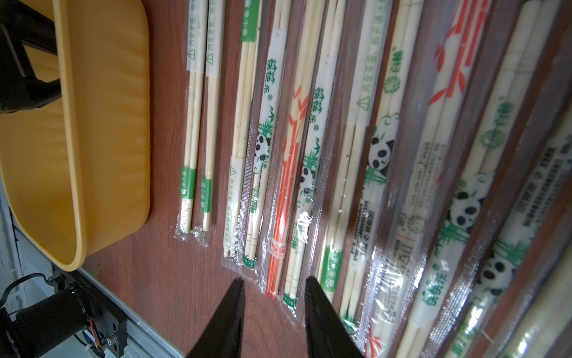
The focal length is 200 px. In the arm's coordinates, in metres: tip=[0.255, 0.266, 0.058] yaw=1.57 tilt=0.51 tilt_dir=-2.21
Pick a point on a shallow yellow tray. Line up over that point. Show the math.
Shallow yellow tray: pixel (74, 146)
Where the gripper would land: (307, 248)
Gap right in the image ≈ -0.138 m
Gap up in the image ≈ 0.062 m
Image right, in the arm's axes = (cos(yaw), sin(yaw)) = (cos(1.57), sin(1.57)) = (0.001, 1.000)
Image up, in the arm's axes = (-sin(yaw), cos(yaw)) = (-1.000, 0.001)
Move = gap right × image right + gap up × image up = -0.138 × (0.001, 1.000) + 0.062 × (-1.000, 0.001) = (-0.062, -0.138) m
Target = tip + move = (0.255, 0.266) + (-0.062, -0.138) = (0.193, 0.128) m
Length of the move = √((-0.062)² + (-0.138)²) = 0.151 m
Lined up already (within 0.02 m)? 0.151 ≥ 0.02, so no
